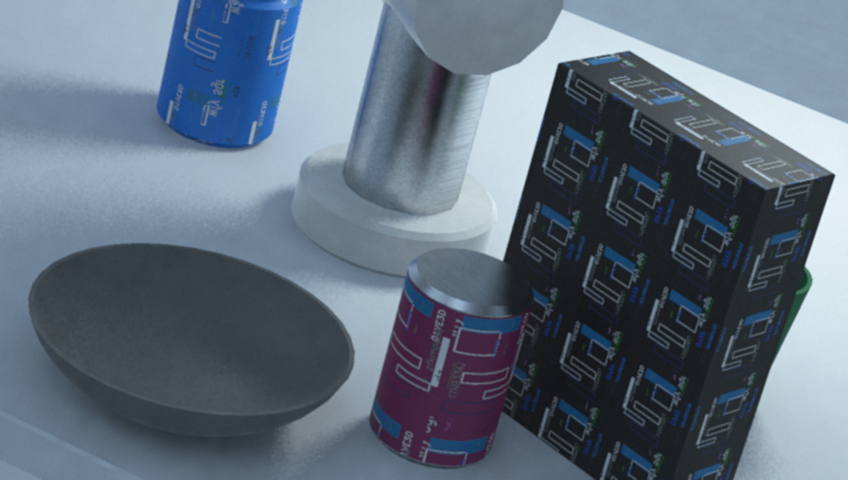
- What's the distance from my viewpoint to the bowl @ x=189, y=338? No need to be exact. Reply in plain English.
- 5 ft from the camera.
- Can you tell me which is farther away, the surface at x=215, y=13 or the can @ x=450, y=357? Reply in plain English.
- The surface at x=215, y=13 sits farther back.
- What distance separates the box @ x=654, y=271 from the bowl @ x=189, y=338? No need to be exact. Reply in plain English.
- It comes to 1 ft.
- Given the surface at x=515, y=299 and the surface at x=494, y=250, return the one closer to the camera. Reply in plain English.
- The surface at x=515, y=299, I think.
